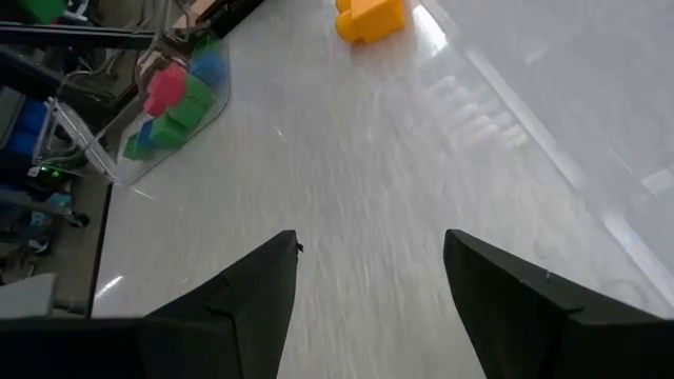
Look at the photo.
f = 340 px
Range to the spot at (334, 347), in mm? 233 millimeters.
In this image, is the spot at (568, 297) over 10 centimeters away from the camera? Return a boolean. False
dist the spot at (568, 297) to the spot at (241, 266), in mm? 66 millimeters.
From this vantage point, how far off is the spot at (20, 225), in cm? 265.7 centimeters.
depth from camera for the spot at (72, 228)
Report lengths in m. 2.833 meters.
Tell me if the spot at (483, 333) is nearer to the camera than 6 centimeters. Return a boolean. False
